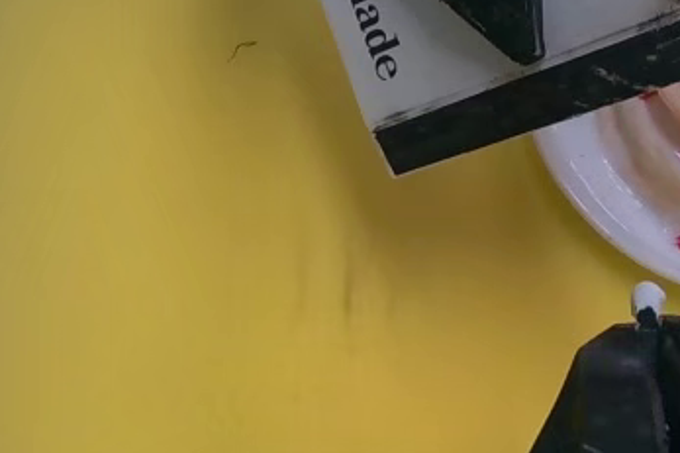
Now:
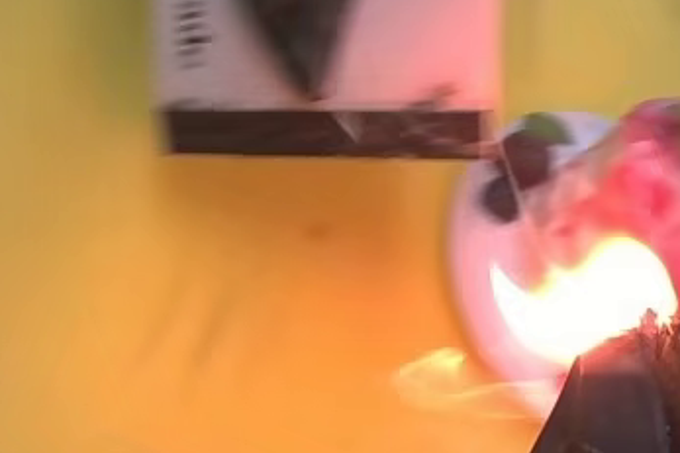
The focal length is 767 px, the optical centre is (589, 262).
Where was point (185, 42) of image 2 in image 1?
moved
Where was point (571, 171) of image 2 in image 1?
hidden
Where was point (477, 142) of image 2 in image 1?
moved
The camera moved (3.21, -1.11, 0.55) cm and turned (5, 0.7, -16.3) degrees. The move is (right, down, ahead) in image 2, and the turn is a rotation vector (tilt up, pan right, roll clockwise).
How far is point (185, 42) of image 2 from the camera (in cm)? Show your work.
Match in image 1: it moved, so can't triangulate
Estimated depth ≈ 17.5 cm
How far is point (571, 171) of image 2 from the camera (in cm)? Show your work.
Match in image 1: hidden, so can't triangulate
Estimated depth ≈ 22.1 cm
